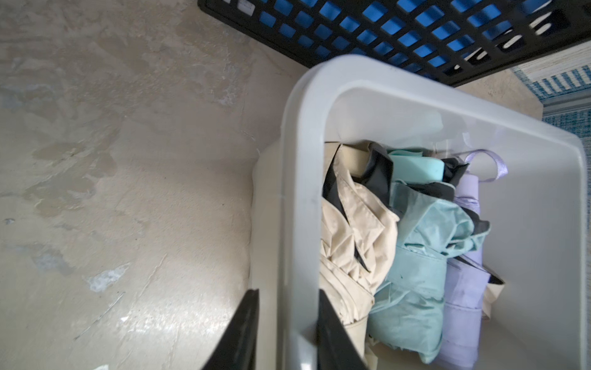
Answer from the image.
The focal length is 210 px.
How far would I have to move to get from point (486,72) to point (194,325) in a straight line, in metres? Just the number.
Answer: 0.345
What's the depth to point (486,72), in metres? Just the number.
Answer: 0.201
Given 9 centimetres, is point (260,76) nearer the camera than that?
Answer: No
